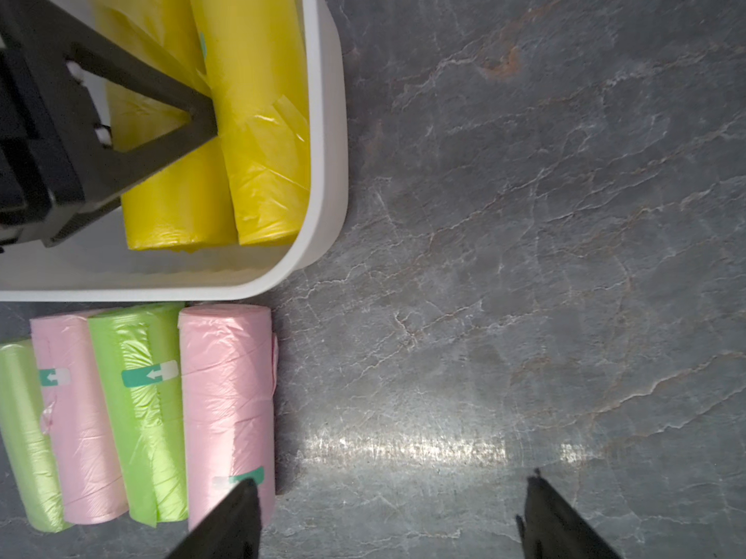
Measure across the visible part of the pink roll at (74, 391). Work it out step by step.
Actual span ~ 12.7 cm
Edges: (64, 314), (93, 523)
Span in the image = sqrt((93 - 64)**2 + (523 - 314)**2) = 211 px
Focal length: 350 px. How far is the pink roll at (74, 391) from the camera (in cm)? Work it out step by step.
Depth = focal length * actual span / span in the image = 350 * 12.7 / 211 = 21.1 cm
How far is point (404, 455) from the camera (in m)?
0.218
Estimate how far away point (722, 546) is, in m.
0.186
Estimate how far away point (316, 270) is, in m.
0.215
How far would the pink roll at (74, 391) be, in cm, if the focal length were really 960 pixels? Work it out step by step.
Depth = focal length * actual span / span in the image = 960 * 12.7 / 211 = 57.8 cm
